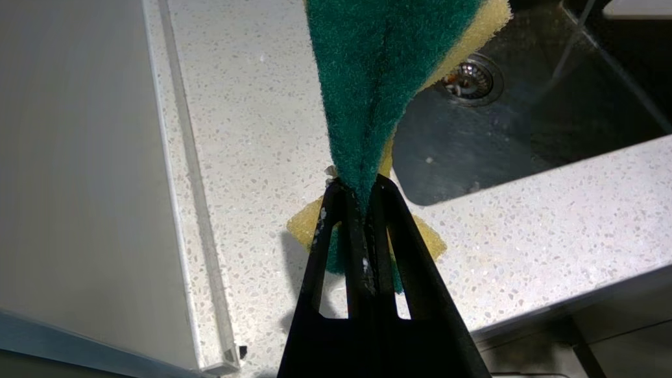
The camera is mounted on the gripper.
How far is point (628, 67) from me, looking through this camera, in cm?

63.9 cm

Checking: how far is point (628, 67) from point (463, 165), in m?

0.318 m

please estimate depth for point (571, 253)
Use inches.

11.7 in

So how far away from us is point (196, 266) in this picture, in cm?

28.8 cm

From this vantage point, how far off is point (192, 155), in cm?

34.9 cm

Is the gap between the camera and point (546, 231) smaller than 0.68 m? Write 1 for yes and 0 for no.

1

